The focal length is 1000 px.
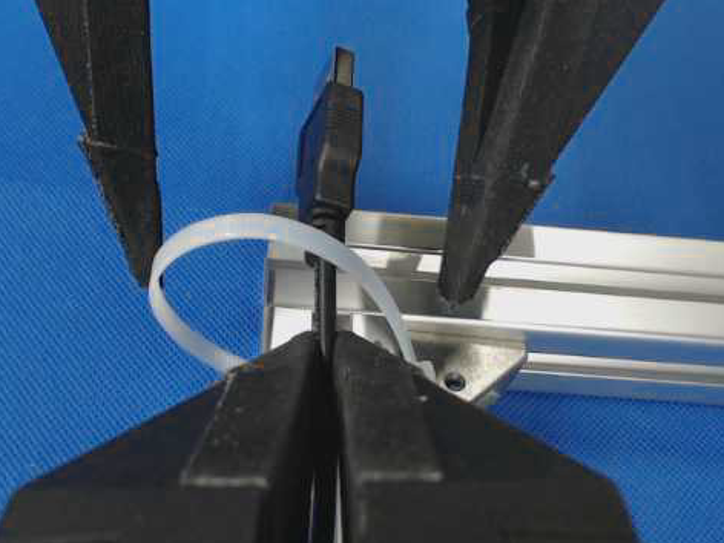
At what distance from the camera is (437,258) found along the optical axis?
0.223 m

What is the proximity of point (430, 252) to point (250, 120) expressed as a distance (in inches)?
3.15

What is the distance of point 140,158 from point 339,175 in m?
0.039

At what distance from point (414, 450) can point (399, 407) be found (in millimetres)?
15

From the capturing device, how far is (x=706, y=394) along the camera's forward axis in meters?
0.237

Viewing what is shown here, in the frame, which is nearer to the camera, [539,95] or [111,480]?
[111,480]

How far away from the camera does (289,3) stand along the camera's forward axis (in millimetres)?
308

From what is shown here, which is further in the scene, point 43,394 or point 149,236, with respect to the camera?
point 43,394

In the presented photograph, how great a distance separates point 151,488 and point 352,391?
33 mm

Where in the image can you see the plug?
(330, 138)

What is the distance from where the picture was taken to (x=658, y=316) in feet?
0.725

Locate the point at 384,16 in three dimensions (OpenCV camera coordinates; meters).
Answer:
(0.007, -0.078, 0.311)

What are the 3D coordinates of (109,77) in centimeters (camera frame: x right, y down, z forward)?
(-3.4, -2.6, 13.4)

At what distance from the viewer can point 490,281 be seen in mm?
223

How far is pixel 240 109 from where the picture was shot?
0.914 feet

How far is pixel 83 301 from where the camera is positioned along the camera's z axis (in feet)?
0.771

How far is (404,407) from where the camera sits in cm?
11.3

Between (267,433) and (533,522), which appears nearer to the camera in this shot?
(533,522)
